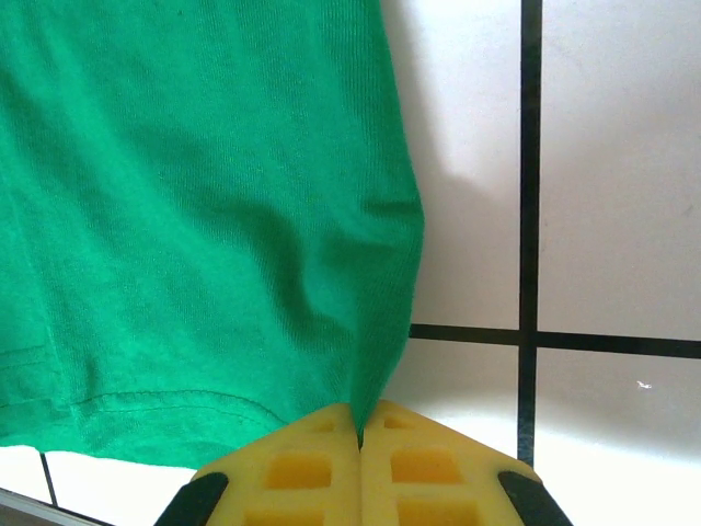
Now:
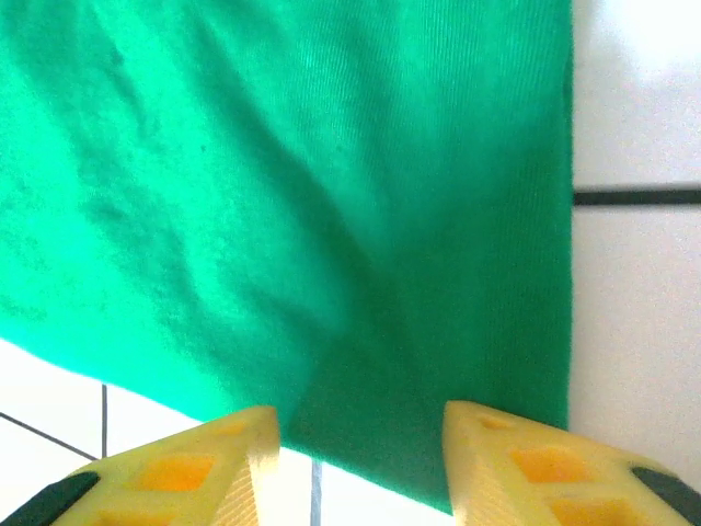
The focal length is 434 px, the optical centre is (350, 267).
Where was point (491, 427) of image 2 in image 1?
on the gripper
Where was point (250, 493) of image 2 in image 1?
on the gripper
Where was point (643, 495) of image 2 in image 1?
on the gripper
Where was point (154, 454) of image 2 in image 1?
on the gripper
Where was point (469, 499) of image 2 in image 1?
on the gripper
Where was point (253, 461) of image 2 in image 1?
on the gripper
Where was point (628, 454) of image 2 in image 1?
on the gripper
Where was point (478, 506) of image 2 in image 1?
on the gripper
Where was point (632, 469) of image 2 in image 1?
on the gripper
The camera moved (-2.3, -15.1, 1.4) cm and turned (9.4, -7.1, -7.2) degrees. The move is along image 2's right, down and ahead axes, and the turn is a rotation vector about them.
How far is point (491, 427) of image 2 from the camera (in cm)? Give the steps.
Same point in image 1: it moves with the camera, so can't triangulate
Depth by eye ≈ 7.8 cm
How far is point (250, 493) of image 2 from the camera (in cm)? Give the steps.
Same point in image 1: it moves with the camera, so can't triangulate
Depth by eye ≈ 7.3 cm
